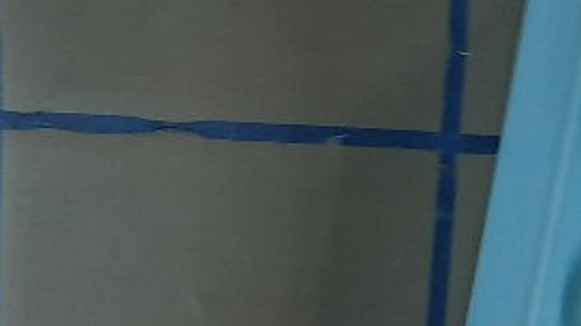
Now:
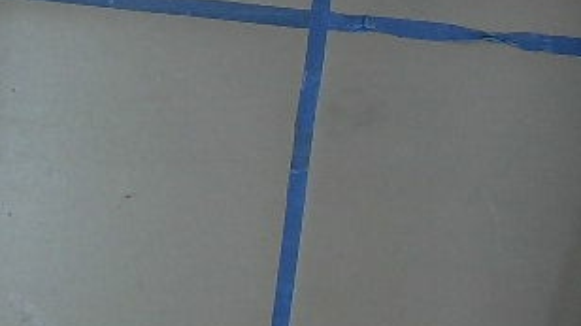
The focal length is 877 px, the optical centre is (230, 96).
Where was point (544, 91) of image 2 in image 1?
[232, 179]
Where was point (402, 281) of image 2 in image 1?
out of view
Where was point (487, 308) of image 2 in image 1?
out of view
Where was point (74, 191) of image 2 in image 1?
out of view
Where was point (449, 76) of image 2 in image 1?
[133, 169]
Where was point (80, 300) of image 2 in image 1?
out of view
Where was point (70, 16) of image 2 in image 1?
out of view
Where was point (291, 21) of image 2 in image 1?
out of view
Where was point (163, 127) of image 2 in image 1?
out of view
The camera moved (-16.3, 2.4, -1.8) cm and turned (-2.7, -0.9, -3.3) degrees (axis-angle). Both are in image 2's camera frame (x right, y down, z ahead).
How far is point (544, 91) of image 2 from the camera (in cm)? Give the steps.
In image 1: (232, 179)
Lens distortion: small
Corrected for the turn = (232, 179) rotated by (2.7, 0.9, 3.3) degrees = (242, 138)
Disparity in x = 242 - 544 = -302 px
Pixels from centre = 242 - 230 = 12 px
Depth = (focal length * move right - pixels from centre * move ahead) / disparity = (877 * (-16.3) - 12 * (-1.8)) / (-302) = (-14295.1 - (-21.6)) / (-302) = -14273.5 / (-302) = 47.3 cm
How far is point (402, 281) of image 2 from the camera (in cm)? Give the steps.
In image 1: out of view, so can't triangulate
Estimated depth: about 49.6 cm
